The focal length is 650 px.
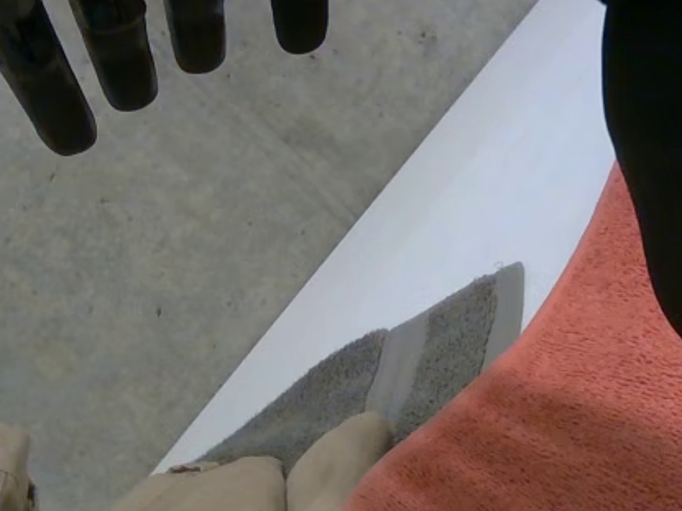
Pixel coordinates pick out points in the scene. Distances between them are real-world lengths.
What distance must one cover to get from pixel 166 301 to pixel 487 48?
467 millimetres

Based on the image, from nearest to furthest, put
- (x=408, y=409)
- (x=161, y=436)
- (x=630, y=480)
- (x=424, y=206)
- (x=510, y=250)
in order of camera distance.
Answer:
1. (x=630, y=480)
2. (x=408, y=409)
3. (x=510, y=250)
4. (x=424, y=206)
5. (x=161, y=436)

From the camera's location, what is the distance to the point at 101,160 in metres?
0.625

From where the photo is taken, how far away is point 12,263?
1.964ft

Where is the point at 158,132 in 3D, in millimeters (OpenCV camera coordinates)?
(-182, -122, 644)

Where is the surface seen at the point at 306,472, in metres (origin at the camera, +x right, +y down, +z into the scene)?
(-0.017, 0.107, 0.311)

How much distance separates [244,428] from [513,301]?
0.693ft

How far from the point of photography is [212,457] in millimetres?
433

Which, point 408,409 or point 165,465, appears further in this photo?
point 165,465

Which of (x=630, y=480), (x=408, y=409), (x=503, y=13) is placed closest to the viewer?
(x=630, y=480)

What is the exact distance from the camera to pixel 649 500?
0.192 meters

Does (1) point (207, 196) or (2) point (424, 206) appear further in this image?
(1) point (207, 196)

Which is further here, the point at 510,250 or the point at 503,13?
the point at 503,13

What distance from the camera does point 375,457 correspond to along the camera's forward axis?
0.985ft

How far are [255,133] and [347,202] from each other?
0.124 meters

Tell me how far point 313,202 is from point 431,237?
229 mm

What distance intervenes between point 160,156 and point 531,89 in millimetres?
355

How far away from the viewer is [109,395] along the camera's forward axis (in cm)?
63.1

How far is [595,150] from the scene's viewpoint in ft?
1.299

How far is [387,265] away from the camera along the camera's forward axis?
535 millimetres

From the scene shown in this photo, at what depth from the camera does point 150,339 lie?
0.644 meters

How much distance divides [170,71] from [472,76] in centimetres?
34.4

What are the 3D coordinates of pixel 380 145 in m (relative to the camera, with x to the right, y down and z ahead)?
(0.043, -0.122, 0.727)
